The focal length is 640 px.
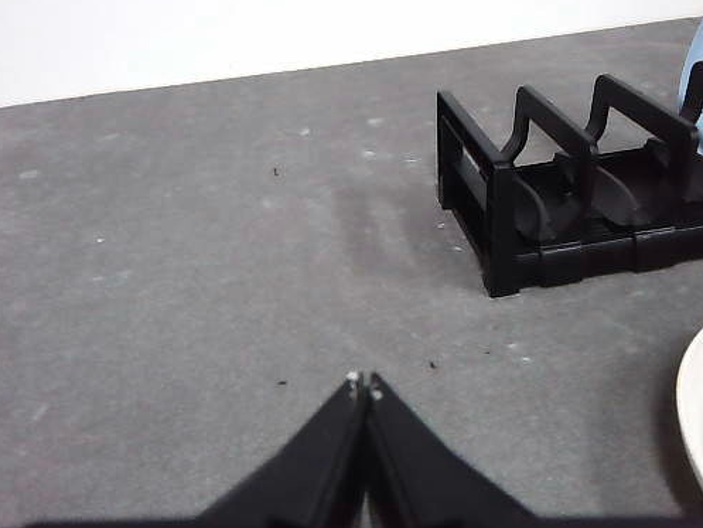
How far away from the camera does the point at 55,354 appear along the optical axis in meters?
0.341

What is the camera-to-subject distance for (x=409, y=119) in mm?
578

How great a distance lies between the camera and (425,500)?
0.081m

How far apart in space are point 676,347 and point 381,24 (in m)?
0.549

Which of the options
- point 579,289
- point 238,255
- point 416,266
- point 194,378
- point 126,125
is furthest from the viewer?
point 126,125

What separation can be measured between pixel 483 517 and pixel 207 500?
0.202m

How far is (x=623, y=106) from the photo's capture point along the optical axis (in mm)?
387

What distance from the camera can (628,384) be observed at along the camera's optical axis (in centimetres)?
28.5

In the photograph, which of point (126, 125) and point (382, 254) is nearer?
point (382, 254)

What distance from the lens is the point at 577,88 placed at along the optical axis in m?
0.607

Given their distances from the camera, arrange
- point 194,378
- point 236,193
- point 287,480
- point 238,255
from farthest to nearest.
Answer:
point 236,193, point 238,255, point 194,378, point 287,480

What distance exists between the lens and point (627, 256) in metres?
0.350

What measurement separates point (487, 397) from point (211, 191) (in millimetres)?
285

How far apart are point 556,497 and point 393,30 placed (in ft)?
2.018

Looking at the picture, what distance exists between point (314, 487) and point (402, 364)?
0.226 m

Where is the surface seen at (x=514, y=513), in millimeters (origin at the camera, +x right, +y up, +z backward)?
(20, -30, -78)

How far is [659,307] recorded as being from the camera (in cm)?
32.7

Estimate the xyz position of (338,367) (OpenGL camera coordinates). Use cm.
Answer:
(-0.6, -5.0, -31.2)

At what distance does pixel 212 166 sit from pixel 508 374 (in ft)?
1.072

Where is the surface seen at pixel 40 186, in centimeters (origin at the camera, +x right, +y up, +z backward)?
(-25.1, 6.3, -52.8)

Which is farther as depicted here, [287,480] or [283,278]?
[283,278]

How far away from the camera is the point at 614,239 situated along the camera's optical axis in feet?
1.137
